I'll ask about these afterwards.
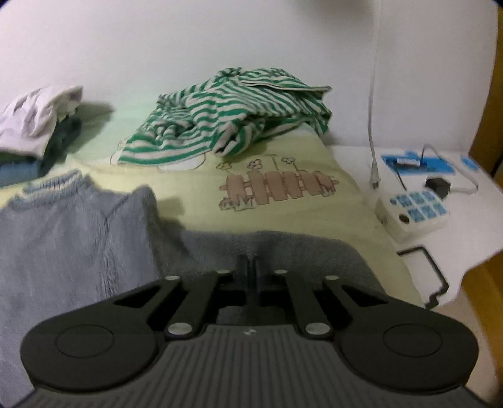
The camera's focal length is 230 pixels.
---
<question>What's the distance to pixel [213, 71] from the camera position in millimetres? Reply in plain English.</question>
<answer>The distance from the camera to pixel [213, 71] is 442 millimeters.</answer>
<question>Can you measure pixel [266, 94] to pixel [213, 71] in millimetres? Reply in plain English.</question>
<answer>A string stretched from pixel [266, 94] to pixel [213, 71] would measure 184 millimeters.</answer>
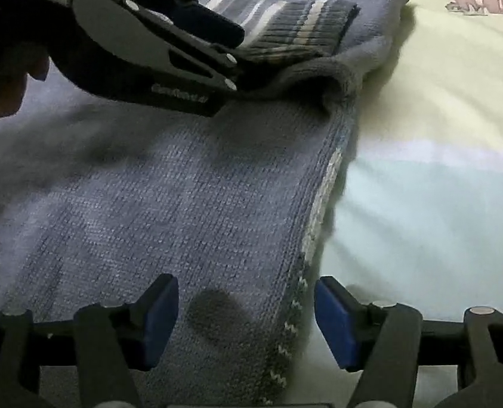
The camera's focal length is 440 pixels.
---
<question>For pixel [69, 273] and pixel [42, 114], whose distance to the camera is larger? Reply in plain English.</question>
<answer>Between pixel [69, 273] and pixel [42, 114], the more distant from the lens is pixel [42, 114].</answer>
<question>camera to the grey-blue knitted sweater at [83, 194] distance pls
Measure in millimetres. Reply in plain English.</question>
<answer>From where the picture was taken, the grey-blue knitted sweater at [83, 194] is about 221 millimeters away.</answer>
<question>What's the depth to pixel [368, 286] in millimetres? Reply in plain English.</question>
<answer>In this image, the depth of pixel [368, 286] is roughly 172 millimeters.</answer>
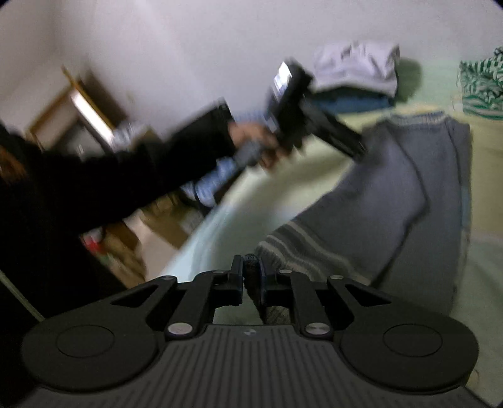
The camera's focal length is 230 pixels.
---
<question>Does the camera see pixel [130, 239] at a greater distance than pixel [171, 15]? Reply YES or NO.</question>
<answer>YES</answer>
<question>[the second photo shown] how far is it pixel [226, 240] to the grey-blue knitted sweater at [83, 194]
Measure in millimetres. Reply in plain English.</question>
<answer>Taking depth into account, pixel [226, 240] and the grey-blue knitted sweater at [83, 194] are 85 millimeters apart.</answer>
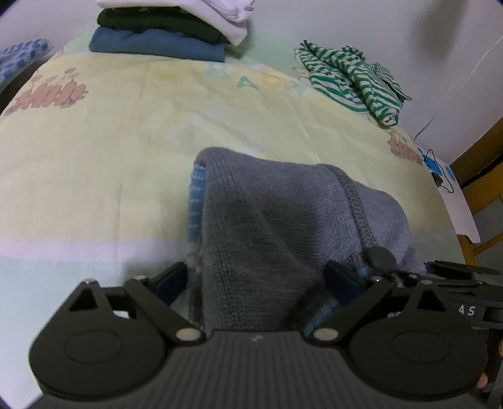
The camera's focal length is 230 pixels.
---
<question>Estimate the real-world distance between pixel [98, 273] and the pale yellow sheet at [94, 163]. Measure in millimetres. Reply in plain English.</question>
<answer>Measured in 3D, the distance from pixel [98, 273] to the pale yellow sheet at [94, 163] is 98 millimeters.</answer>
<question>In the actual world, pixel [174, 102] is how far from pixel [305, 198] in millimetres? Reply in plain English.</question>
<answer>The Euclidean distance from pixel [174, 102] to pixel [305, 198] measures 191 millimeters.</answer>
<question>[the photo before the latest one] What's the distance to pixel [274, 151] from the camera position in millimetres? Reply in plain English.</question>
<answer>The z-distance from the camera to pixel [274, 151] is 357 millimeters.</answer>
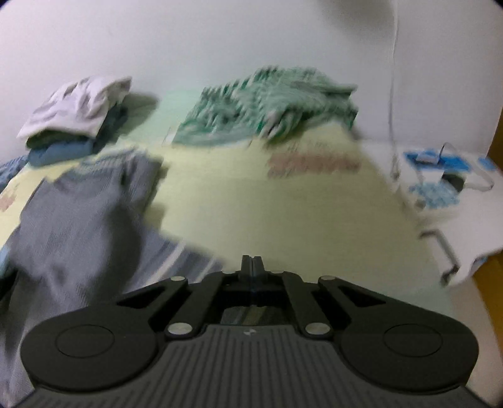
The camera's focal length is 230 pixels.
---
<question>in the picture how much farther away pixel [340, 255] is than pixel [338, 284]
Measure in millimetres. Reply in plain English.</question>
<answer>How much farther pixel [340, 255] is than pixel [338, 284] from the camera: 109 millimeters.</answer>
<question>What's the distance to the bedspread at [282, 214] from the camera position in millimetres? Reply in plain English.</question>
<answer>The bedspread at [282, 214] sits 229 millimeters from the camera.</answer>
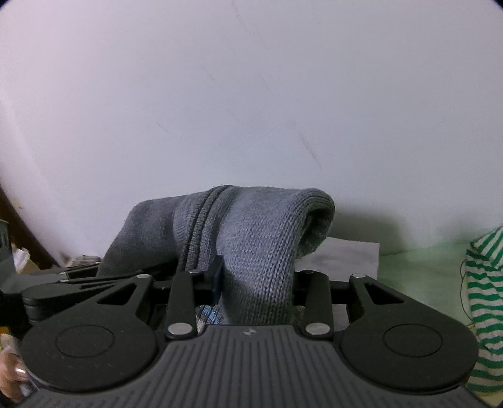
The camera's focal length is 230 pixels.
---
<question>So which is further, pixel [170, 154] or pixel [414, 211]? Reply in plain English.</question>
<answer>In terms of distance to the camera, between pixel [170, 154] and pixel [414, 211] the larger belongs to pixel [170, 154].</answer>
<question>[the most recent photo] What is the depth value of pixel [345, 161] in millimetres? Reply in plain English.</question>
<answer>By my estimate, pixel [345, 161] is 269 millimeters from the camera.</answer>
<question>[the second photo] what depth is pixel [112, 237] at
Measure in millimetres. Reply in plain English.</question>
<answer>By my estimate, pixel [112, 237] is 201 millimeters from the camera.</answer>
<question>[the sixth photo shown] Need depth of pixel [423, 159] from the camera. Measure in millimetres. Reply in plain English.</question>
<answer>The picture puts pixel [423, 159] at a depth of 227 millimeters.</answer>
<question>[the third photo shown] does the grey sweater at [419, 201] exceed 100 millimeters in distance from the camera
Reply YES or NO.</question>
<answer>YES</answer>
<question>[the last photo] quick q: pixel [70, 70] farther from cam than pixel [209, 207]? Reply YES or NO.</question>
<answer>YES</answer>
